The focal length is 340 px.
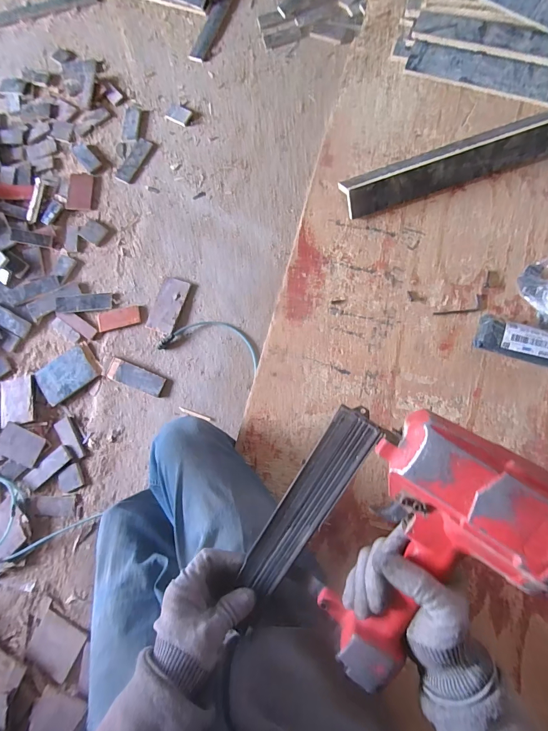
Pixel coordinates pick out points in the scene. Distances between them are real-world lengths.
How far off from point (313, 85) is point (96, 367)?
1397 millimetres

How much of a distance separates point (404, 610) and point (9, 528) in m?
1.312

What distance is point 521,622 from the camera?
0.478 metres

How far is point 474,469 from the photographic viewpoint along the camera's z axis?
0.266 metres

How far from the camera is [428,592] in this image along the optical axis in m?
0.283

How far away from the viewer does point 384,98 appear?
0.632 metres

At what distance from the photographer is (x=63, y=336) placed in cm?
130.1

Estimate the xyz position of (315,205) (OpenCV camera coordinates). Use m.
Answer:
(0.075, -0.284, 0.611)

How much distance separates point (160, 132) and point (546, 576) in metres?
1.740

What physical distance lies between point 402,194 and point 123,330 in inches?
42.31

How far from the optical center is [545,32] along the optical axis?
56.9 centimetres

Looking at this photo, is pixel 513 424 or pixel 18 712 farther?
pixel 18 712

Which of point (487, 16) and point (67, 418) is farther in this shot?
point (67, 418)

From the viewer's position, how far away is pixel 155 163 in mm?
1393

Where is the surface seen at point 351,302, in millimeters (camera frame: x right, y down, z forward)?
(129, -104, 574)

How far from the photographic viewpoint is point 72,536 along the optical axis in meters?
1.165

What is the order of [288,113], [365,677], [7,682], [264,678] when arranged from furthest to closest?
1. [288,113]
2. [7,682]
3. [264,678]
4. [365,677]

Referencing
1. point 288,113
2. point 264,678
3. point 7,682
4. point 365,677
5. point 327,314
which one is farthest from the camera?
point 288,113

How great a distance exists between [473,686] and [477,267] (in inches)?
21.09

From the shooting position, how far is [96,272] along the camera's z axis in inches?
52.72

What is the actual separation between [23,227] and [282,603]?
1609 mm

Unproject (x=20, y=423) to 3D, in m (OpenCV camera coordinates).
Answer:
(-0.907, 0.208, 1.229)

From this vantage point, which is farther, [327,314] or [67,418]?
[67,418]
